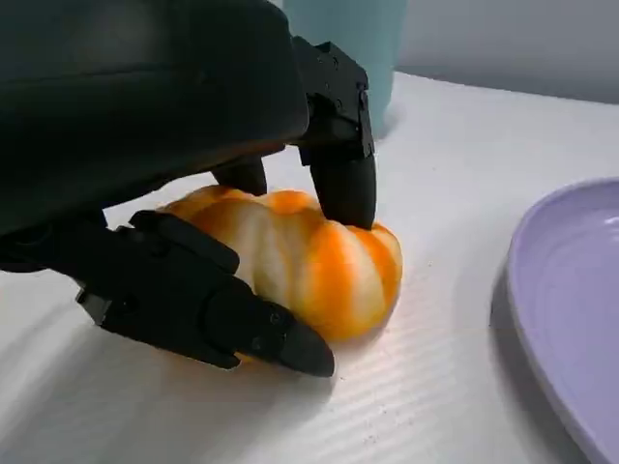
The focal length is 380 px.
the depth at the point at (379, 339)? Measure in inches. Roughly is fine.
6 inches
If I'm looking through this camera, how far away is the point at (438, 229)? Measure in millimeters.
203 millimeters
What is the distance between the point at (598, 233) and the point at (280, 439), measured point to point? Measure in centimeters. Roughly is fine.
18 centimeters
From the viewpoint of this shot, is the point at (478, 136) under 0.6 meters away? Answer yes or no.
yes
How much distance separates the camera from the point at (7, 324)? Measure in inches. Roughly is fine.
7 inches
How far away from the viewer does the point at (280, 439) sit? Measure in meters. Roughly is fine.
0.12 meters
